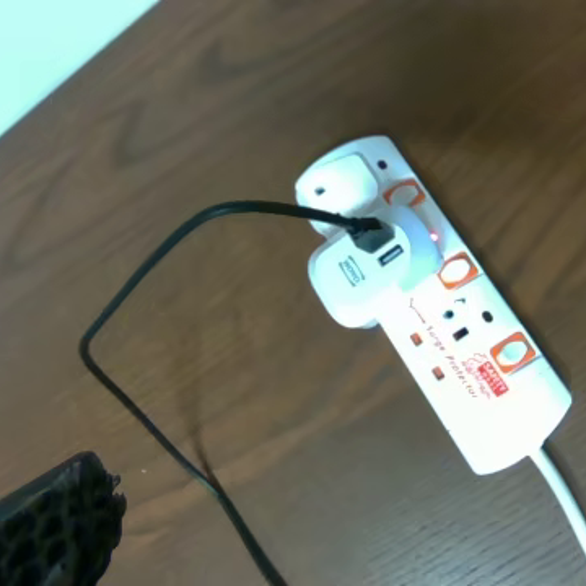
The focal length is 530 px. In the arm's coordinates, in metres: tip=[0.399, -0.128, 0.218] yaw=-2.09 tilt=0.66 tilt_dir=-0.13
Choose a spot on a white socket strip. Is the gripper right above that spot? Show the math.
White socket strip: at (487, 380)
Going straight down, the gripper lands at: (464, 420)
Gap right in the image ≈ 0.013 m
Gap up in the image ≈ 0.022 m
Image right, in the arm's axes = (cos(yaw), sin(yaw)) = (cos(-2.09), sin(-2.09)) = (-0.496, -0.868)
Image up, in the arm's axes = (-sin(yaw), cos(yaw)) = (0.868, -0.496)
Move = gap right × image right + gap up × image up = 0.013 × (-0.496, -0.868) + 0.022 × (0.868, -0.496) = (0.013, -0.022) m
Goal = tip + move = (0.399, -0.128) + (0.013, -0.022) = (0.412, -0.150) m
Length of the move = √(0.013² + (-0.022)²) = 0.026 m
Lined up (within 0.02 m)? 0.026 ≥ 0.02, so no
